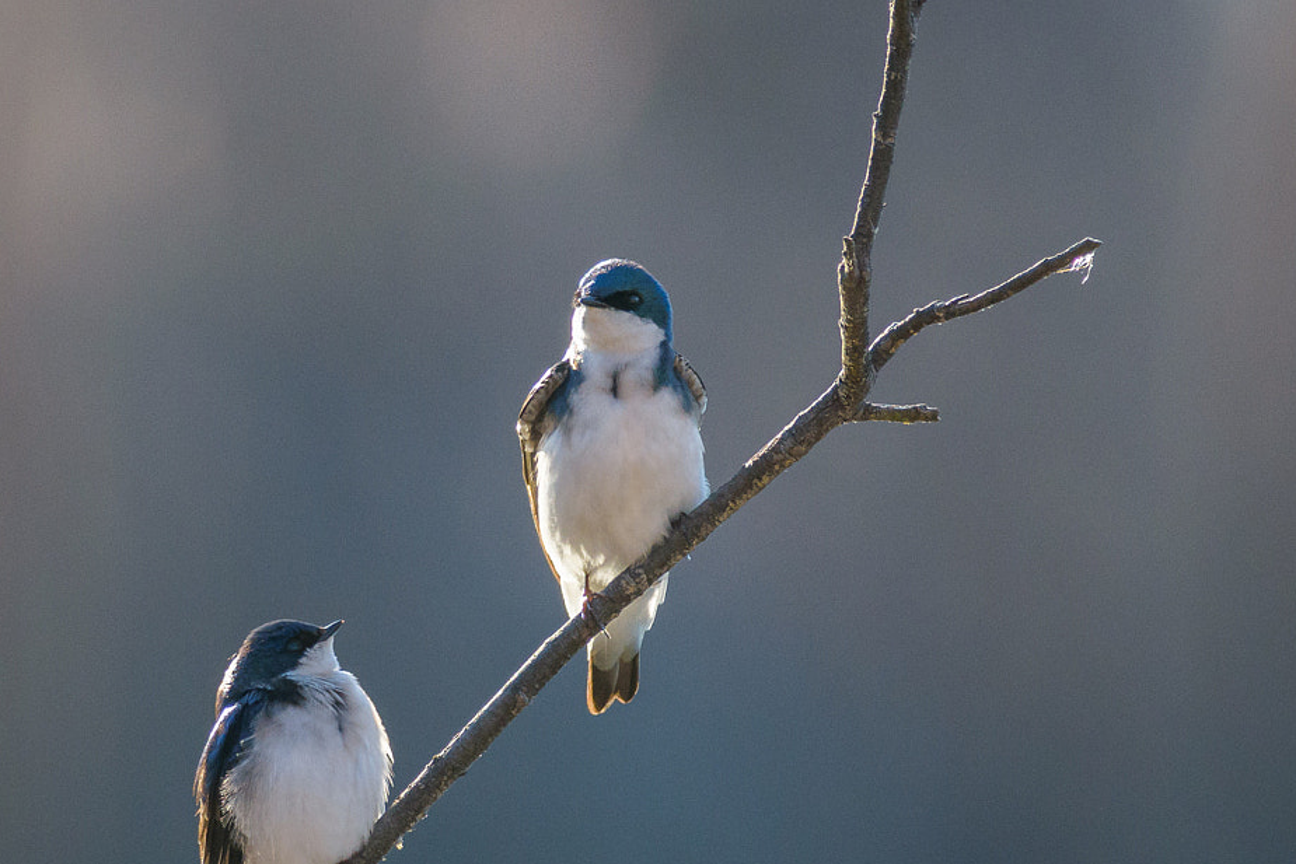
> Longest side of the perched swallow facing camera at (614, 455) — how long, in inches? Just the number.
4.9
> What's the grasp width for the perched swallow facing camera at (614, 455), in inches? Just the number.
2.0
